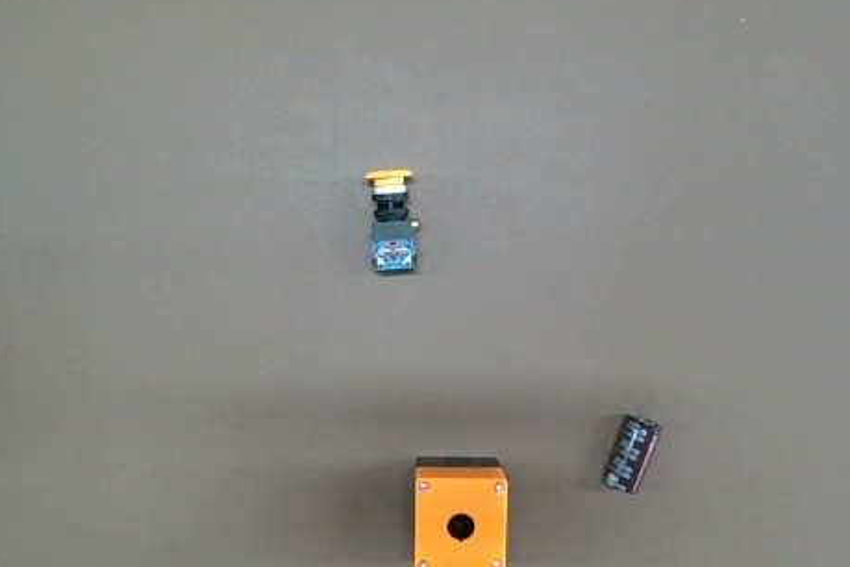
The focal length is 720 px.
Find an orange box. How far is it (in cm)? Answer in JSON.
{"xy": [463, 491], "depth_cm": 56.0}
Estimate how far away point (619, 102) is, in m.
0.586
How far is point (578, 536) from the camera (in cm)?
62.9
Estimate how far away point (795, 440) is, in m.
0.619
